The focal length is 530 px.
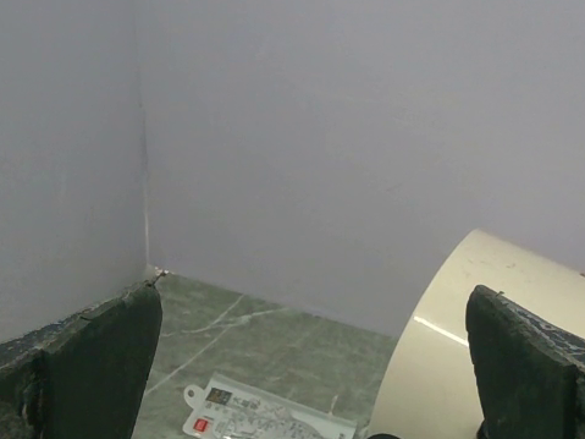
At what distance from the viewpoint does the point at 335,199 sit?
2.106 feet

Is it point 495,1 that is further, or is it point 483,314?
point 495,1

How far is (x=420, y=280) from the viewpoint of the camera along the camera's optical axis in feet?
2.158

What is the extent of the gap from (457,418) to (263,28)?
1.408 ft

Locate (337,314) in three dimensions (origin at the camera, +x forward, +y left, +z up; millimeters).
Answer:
(729, -64, -133)

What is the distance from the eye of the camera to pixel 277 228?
690 millimetres

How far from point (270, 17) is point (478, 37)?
21.5 cm

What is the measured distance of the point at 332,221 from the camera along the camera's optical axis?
659mm

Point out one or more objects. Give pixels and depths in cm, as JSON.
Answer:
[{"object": "flat white packet", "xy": [269, 412], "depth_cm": 59.2}]

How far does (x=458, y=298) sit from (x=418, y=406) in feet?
0.311

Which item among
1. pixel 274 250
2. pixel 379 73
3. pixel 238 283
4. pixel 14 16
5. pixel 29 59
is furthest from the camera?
pixel 238 283

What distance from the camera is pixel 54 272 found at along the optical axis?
0.571 meters

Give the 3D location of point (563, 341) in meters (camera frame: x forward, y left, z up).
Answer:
(0.099, -0.054, -0.024)

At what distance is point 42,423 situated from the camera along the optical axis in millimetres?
89

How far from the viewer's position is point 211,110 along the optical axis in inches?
25.13

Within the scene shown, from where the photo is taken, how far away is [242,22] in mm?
574

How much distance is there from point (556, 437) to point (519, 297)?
14.15 inches

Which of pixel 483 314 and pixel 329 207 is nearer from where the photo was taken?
pixel 483 314
